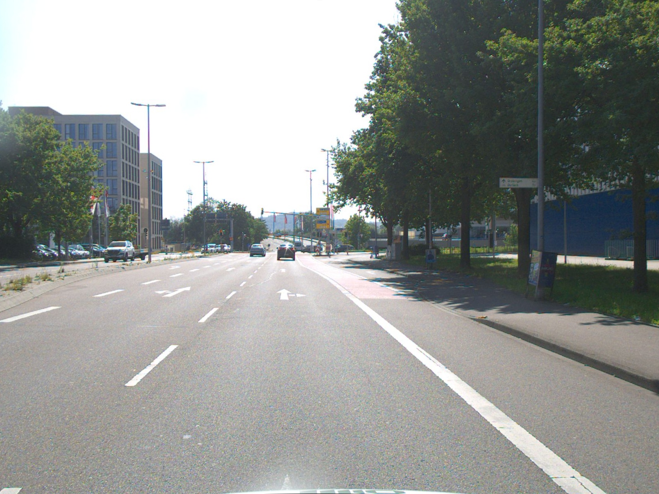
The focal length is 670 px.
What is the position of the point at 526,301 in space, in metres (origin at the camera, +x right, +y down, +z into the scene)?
(5.04, 1.33, 17.08)

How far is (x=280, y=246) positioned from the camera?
223ft

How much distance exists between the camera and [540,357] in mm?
9342

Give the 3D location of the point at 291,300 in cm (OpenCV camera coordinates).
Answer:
(-106, 145, 1870)

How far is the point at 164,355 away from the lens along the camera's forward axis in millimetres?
9148

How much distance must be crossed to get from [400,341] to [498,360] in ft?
7.14

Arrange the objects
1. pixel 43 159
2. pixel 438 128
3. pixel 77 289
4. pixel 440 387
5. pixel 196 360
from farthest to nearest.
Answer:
pixel 43 159
pixel 438 128
pixel 77 289
pixel 196 360
pixel 440 387

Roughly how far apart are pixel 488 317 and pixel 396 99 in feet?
49.0

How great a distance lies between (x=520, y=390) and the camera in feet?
22.9

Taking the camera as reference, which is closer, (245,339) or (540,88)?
(245,339)

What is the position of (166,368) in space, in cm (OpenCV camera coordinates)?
(-202, 144, 820)

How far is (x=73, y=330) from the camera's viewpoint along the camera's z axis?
37.7ft

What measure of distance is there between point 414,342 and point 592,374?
3.15 metres

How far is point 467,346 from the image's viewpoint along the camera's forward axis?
33.8 ft

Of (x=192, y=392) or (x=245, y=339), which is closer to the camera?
(x=192, y=392)

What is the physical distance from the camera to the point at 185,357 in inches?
355

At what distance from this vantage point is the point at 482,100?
78.8 feet

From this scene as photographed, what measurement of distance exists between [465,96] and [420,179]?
48.0 ft

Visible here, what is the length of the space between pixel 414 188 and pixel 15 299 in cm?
2820

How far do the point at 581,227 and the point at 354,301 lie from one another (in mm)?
42603

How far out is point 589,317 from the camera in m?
13.1

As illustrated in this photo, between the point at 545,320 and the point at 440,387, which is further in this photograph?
the point at 545,320

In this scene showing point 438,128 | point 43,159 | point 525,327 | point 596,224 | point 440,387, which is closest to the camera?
point 440,387
